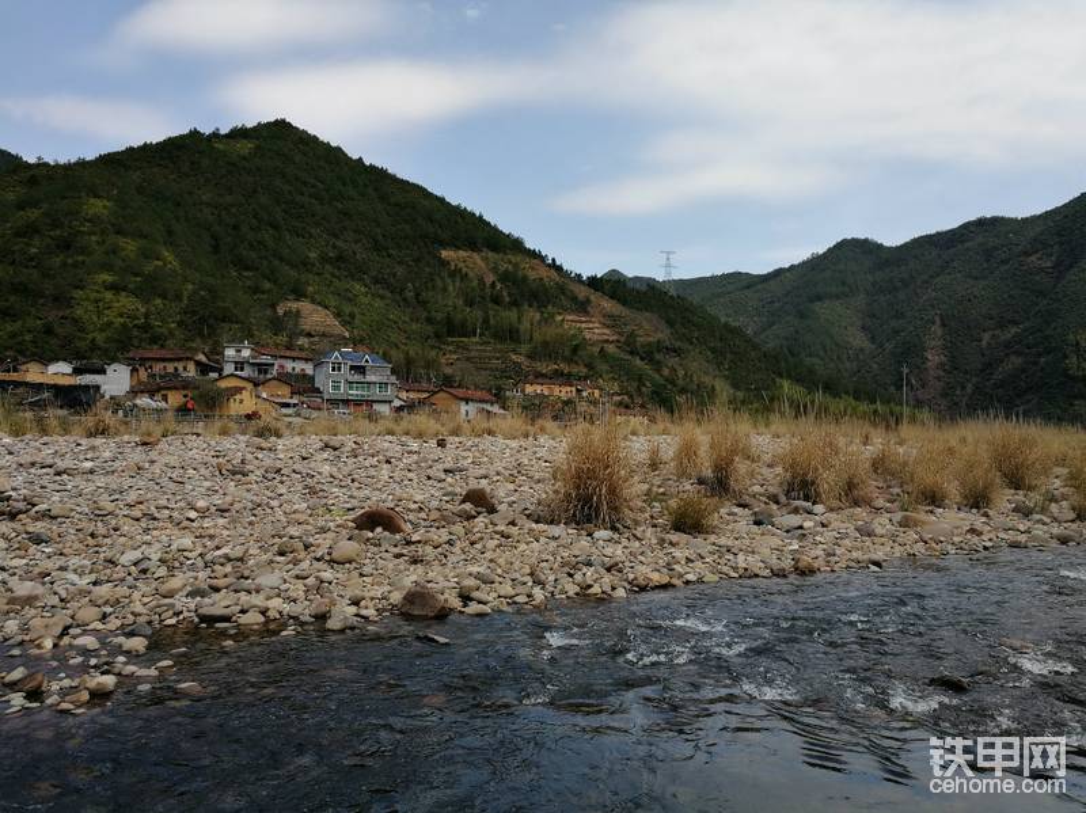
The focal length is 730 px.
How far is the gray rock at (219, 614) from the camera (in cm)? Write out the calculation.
Edge pixels: (196, 615), (237, 612)
Actual size: about 36.0 cm
Size in the image = sqrt((237 - 196)^2 + (615 - 612)^2) = 41 px
Depth = focal length * actual size / size in the image = 730 * 36.0 / 41 = 641.0 cm
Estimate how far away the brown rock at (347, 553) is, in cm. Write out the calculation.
Edge pixels: (329, 553), (362, 553)
Actual size: about 36.2 cm
Size in the image = 362 - 329 = 33 px
Depth = focal length * actual size / size in the image = 730 * 36.2 / 33 = 800.8 cm
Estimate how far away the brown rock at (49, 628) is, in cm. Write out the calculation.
Edge pixels: (27, 630), (70, 623)
Actual size: about 35.1 cm
Size in the image = sqrt((70 - 27)^2 + (630 - 623)^2) = 44 px
Depth = focal length * actual size / size in the image = 730 * 35.1 / 44 = 582.3 cm
